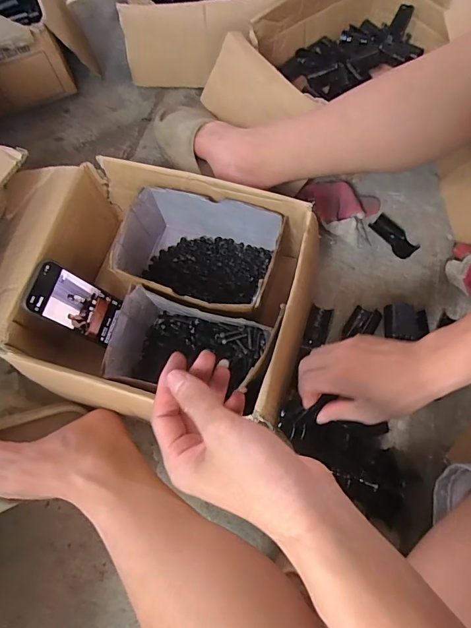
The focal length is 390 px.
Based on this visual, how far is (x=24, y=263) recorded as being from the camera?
19.32 inches

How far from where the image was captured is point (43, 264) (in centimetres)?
47.8

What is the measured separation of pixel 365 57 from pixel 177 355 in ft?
2.28

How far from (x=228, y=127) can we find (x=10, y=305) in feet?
1.27

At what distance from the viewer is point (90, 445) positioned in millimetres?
432

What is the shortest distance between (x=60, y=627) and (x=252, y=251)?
54.1cm

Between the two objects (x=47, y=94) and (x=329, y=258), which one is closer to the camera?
(x=329, y=258)

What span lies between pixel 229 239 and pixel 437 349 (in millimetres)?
352

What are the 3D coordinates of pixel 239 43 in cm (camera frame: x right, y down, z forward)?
(0.7, -42.7, 60.9)

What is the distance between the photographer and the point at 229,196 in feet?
1.73

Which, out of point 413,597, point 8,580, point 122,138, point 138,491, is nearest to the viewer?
point 413,597

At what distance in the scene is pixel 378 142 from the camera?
1.563ft

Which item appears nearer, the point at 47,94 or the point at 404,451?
the point at 404,451

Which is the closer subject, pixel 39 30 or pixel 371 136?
pixel 371 136

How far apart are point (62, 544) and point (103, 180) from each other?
0.49 m

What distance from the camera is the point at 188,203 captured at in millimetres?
557

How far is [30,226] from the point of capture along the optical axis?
0.53 m

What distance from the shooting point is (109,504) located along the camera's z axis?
0.39 metres

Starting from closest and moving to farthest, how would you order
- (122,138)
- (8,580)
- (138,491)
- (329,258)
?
(138,491) < (8,580) < (329,258) < (122,138)

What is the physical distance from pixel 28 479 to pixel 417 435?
469mm

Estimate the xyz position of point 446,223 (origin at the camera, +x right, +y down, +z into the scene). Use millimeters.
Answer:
(343, -148, 629)

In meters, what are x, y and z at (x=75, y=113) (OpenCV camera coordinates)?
(-0.317, -0.398, 0.765)

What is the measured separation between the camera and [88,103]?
0.78 m
